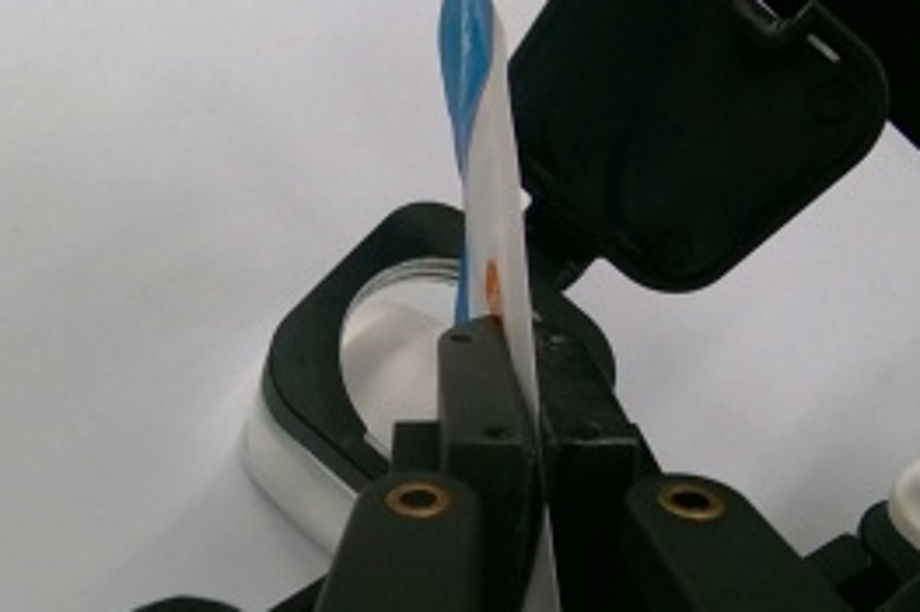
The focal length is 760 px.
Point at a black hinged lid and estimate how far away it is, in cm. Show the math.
Position in the image: (701, 106)
Edges: (533, 31), (798, 208)
Apparent size = √((798 − 533)² + (208 − 31)²) = 319 px
Actual size ≈ 7.2 cm
Depth = focal length × actual size ÷ apparent size = 760 × 7.2 ÷ 319 = 17.2 cm
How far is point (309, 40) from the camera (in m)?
0.312
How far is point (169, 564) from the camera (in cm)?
22.2
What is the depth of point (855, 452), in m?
0.322
